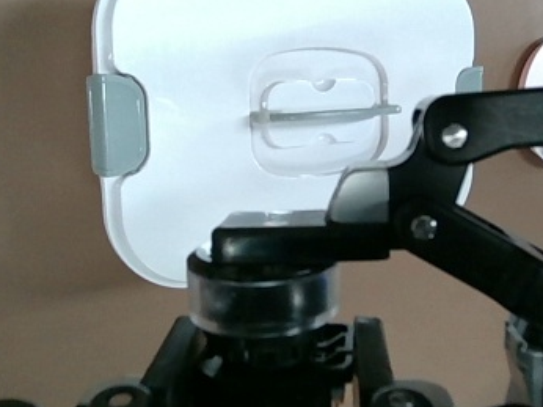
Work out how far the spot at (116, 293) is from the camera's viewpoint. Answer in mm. 570 millimeters.
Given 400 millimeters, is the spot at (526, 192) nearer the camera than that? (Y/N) N.
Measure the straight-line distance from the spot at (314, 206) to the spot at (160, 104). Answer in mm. 144 millimeters.
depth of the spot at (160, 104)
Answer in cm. 39.3 centimeters.
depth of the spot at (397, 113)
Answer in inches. 18.8 inches.
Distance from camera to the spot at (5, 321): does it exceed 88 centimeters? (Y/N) N.
